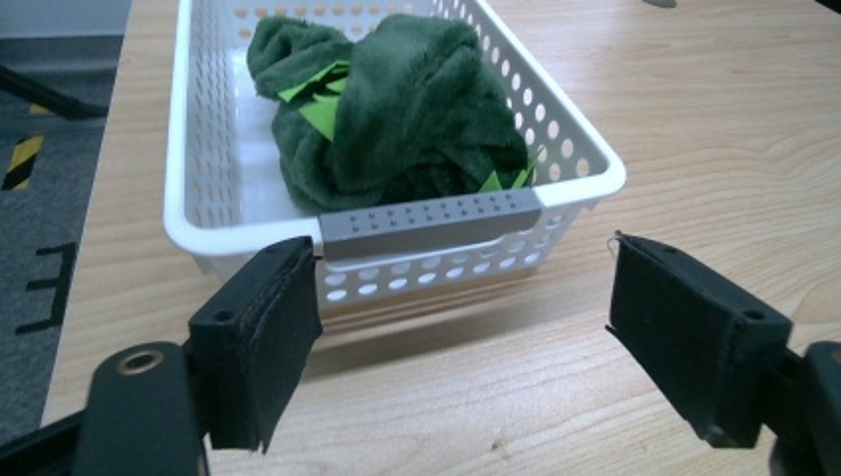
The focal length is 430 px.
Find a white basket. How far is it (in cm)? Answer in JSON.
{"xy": [417, 233], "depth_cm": 14.7}
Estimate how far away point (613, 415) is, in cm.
18.8
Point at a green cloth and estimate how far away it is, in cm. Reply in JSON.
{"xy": [397, 110], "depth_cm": 16.3}
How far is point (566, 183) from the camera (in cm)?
16.6
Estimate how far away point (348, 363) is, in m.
0.190
